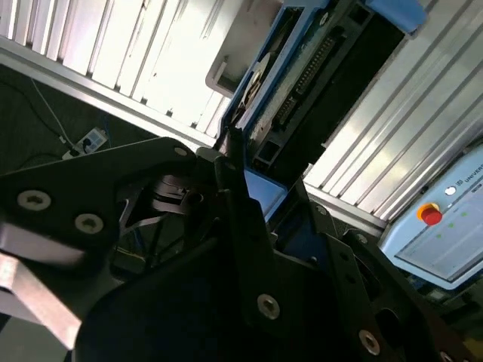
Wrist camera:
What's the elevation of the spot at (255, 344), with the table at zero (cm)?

40.5 cm

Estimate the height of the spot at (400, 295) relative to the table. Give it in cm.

37.5 cm

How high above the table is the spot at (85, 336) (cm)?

40.6 cm

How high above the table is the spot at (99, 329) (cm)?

40.4 cm

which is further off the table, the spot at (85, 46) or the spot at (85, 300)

The spot at (85, 300)

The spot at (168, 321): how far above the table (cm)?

40.0 cm

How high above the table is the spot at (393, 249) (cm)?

3.6 cm

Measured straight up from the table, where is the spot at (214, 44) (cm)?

0.0 cm

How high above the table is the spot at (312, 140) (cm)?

33.2 cm

